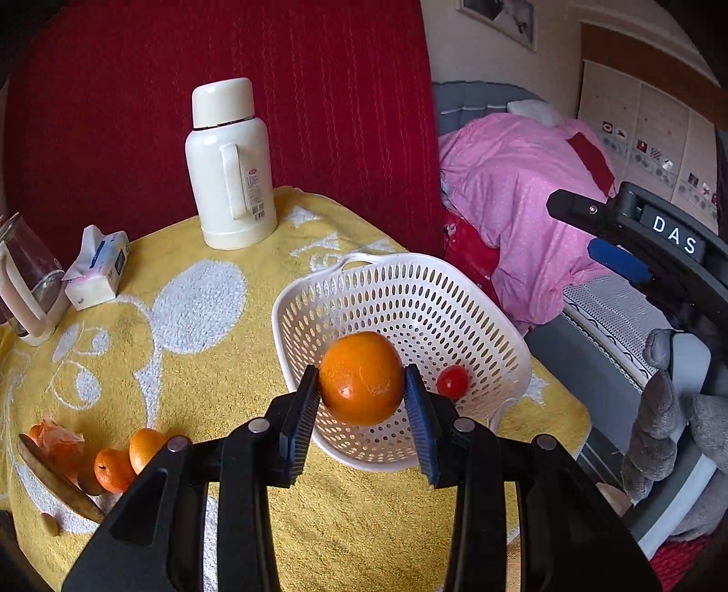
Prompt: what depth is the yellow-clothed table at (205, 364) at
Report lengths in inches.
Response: The camera is 9.4 in from the yellow-clothed table at (205, 364).

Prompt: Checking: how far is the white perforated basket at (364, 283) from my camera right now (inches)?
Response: Looks like 9.9 in.

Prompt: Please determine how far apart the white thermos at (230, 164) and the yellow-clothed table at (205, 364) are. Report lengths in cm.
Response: I get 22.3 cm.

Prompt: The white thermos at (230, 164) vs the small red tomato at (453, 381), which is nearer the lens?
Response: The closer one is the small red tomato.

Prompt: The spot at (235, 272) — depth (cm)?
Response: The depth is 32.9 cm.

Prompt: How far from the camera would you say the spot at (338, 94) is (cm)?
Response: Roughly 78.8 cm.

